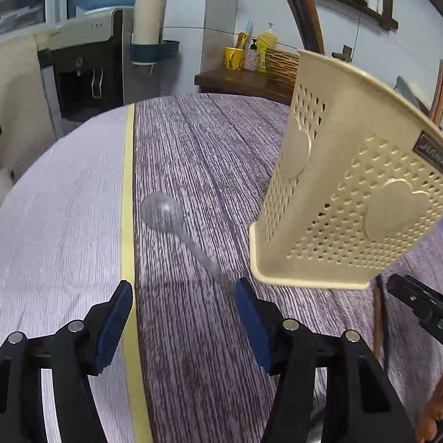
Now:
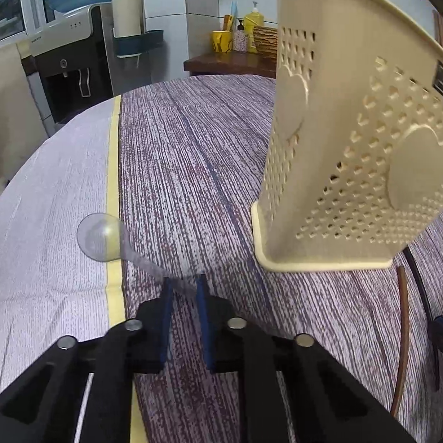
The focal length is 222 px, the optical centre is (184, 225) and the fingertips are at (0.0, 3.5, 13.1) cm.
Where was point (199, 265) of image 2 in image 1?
[202, 272]
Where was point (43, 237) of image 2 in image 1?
[59, 233]
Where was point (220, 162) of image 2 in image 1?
[225, 184]
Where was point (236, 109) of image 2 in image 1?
[243, 132]
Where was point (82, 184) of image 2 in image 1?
[98, 188]
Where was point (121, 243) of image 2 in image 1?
[135, 247]
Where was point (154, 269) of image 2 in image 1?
[164, 272]
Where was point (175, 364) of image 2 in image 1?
[178, 355]
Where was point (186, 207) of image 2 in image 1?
[193, 222]
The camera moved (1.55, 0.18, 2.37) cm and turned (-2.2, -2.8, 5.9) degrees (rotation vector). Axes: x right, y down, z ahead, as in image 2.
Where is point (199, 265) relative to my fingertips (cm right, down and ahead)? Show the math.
Same point in image 1: (202, 272)
Lens distortion: small
Without the rotation = (202, 272) rotated by (2.2, 2.8, -5.9) degrees = (217, 261)
Shift in x = 217 − 199 = 18 px
Pixels from centre = 217 − 184 = 33 px
Depth = (focal length × move right − pixels from centre × move ahead) ÷ shift = (222 × 1.55 − 33 × 2.37) ÷ 18 = (344.1 − 78.21) ÷ 18 = 265.89 ÷ 18 = 14.8 cm
Right of the camera = (x − centre x) × depth ÷ focal length = (199 − 184) × 14.8 ÷ 222 = 1.0 cm
Down from the camera = (y − centre y) × depth ÷ focal length = (265 − 225) × 14.8 ÷ 222 = 2.7 cm
From the fingertips = (right, down, depth) − fingertips = (1.0, 2.7, 14.8) − (0.0, 3.5, 13.1) = (1.0, -0.8, 1.7) cm
Between the fingers? no
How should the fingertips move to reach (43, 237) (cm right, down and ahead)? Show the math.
Same point in image 1: (59, 233)
Lens distortion: too large to triangulate
Depth by eye ≈ 16.1 cm
Right of the camera ≈ -11.9 cm
Down from the camera ≈ 1.0 cm
From the fingertips = (right, down, depth) − fingertips = (-11.9, 1.0, 16.1) − (0.0, 3.5, 13.1) = (-11.9, -2.5, 3.0) cm
Between the fingers? no
